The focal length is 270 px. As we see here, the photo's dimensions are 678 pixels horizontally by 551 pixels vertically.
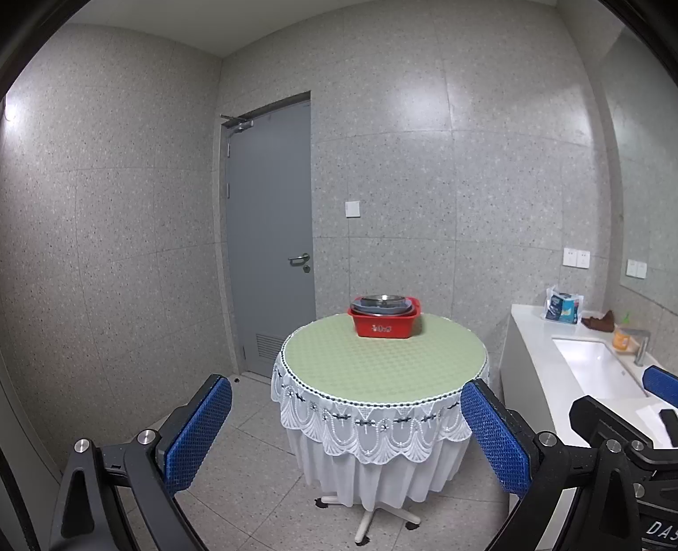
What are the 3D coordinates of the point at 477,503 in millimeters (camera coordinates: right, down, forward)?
(677, 1089, 924)

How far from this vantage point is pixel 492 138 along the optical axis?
1251 millimetres

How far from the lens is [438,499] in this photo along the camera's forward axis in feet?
3.298

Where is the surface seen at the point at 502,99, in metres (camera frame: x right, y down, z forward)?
(0.908, -1.009, 1.181)

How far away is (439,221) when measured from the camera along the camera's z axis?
56.52 inches

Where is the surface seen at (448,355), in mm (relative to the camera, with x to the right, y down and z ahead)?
(303, 216, 725)

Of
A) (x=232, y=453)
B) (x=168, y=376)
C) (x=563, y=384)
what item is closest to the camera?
(x=563, y=384)

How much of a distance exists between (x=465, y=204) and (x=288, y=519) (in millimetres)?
1794

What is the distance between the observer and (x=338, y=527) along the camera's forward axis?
2.941ft

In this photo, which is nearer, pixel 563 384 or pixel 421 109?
pixel 563 384

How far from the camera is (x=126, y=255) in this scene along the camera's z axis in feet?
4.705

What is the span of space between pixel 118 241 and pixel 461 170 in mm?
2037

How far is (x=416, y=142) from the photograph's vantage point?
1430 millimetres

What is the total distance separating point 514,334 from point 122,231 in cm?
224.6

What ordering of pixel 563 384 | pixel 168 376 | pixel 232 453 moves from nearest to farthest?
pixel 563 384
pixel 232 453
pixel 168 376

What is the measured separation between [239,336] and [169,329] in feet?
1.969

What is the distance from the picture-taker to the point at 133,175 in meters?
1.416

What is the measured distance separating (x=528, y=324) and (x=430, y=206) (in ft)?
2.569

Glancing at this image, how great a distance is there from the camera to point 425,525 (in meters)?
0.863

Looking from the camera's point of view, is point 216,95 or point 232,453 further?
point 216,95

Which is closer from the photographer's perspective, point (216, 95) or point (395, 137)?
point (395, 137)

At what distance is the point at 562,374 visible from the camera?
2.069ft

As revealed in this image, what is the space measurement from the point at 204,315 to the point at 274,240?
0.844 m
